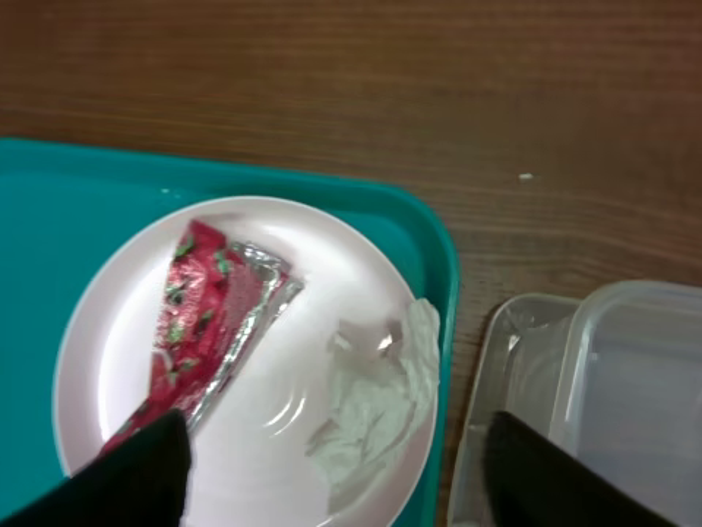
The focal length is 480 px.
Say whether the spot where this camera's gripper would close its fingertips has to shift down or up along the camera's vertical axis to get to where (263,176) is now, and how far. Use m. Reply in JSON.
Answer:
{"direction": "up", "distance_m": 0.080}

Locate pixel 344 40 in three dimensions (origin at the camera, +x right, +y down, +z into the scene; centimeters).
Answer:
(-0.4, -13.1, 27.7)

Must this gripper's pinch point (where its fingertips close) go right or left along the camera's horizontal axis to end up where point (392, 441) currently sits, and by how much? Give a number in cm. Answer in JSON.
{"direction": "right", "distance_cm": 2.3}

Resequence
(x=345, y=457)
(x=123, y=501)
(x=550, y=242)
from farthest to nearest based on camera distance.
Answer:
(x=550, y=242) > (x=345, y=457) > (x=123, y=501)

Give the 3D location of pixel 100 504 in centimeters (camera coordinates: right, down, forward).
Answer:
(-3.3, 3.1, 6.0)

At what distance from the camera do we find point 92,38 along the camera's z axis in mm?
287

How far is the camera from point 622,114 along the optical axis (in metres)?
0.260

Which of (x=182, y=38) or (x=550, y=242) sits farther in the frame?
(x=182, y=38)

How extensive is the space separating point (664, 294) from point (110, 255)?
10.04 inches

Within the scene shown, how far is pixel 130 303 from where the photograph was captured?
9.47 inches

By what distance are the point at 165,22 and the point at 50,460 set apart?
0.259 meters

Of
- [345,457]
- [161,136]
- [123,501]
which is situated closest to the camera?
[123,501]

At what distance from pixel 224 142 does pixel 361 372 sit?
15.0 cm

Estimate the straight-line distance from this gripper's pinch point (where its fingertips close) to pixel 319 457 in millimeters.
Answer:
147

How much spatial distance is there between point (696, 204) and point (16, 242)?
0.371 metres

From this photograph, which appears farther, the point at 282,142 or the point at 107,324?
the point at 282,142

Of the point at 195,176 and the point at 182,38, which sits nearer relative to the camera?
the point at 195,176

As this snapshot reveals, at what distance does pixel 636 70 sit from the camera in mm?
264

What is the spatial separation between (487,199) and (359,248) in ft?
0.260

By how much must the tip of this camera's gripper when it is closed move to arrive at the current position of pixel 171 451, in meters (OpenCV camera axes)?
(-0.029, -0.001, -0.011)

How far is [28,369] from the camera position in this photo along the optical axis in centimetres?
25.1

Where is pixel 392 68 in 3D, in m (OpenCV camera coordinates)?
(0.024, -0.112, 0.272)

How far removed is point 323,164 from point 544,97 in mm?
128

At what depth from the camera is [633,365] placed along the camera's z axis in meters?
0.232

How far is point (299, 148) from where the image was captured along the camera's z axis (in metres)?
0.267

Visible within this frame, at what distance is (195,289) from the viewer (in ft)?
0.759

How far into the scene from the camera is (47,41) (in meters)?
0.289
